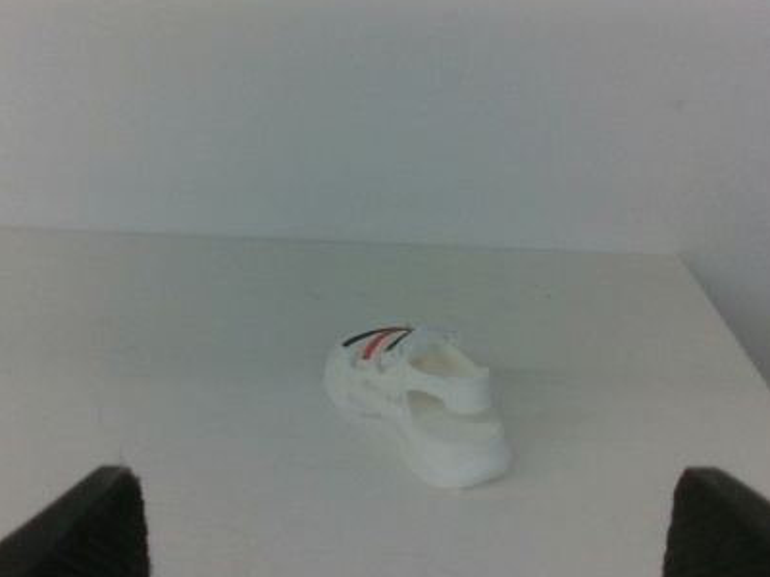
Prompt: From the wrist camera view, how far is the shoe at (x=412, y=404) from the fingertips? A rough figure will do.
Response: roughly 12in

